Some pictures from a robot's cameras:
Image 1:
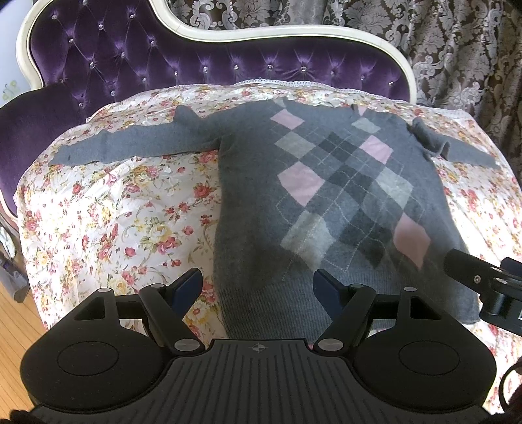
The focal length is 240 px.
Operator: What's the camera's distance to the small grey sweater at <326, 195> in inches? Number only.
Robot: 11.2
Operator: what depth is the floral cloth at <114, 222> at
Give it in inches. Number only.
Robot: 11.2
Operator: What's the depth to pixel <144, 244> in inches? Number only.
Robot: 9.8
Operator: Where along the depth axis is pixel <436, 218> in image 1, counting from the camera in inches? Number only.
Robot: 10.3
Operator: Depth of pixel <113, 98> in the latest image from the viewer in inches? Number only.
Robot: 22.2
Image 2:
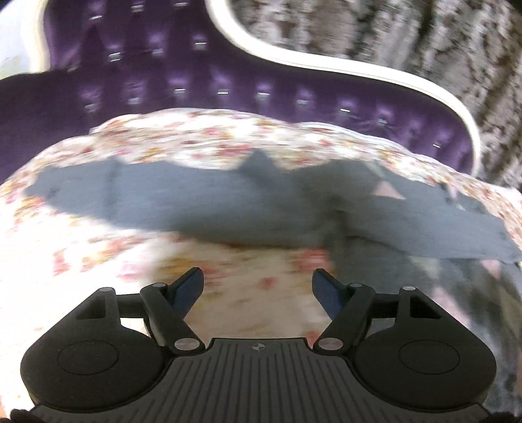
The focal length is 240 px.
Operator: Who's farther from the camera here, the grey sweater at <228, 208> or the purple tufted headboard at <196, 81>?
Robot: purple tufted headboard
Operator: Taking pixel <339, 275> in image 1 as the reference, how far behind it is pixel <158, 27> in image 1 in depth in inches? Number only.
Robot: 10.8
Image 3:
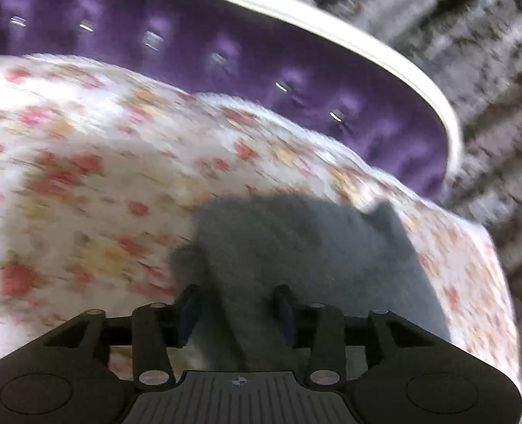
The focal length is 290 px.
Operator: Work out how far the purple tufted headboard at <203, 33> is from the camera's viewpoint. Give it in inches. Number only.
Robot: 11.8
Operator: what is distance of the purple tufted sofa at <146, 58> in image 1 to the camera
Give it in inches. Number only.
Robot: 20.8
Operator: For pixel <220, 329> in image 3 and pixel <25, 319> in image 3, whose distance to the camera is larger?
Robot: pixel <220, 329> in image 3
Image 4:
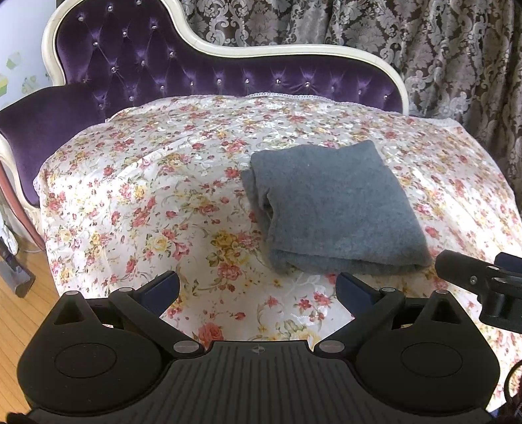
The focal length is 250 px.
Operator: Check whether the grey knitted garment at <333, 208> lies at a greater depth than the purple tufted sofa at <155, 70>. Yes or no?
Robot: No.
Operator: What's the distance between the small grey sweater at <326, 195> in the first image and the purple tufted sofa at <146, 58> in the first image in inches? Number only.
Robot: 24.9
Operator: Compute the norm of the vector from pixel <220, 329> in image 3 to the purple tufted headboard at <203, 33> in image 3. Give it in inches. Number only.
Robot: 12.8
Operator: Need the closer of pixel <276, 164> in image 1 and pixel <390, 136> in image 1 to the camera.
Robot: pixel <276, 164> in image 1
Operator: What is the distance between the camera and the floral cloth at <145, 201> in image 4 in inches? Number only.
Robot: 13.6
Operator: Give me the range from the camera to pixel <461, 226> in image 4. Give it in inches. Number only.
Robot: 13.6
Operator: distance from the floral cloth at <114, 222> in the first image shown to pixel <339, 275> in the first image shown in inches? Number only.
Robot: 11.1
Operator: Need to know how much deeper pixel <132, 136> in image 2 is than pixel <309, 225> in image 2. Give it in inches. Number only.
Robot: 4.8
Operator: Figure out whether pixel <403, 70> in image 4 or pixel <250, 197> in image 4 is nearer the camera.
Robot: pixel <250, 197> in image 4
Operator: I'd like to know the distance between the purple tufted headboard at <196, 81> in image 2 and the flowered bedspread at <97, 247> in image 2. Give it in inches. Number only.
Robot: 16.6
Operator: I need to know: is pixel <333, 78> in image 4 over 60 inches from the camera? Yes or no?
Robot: No.
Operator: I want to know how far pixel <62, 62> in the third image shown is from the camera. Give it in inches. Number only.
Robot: 8.1
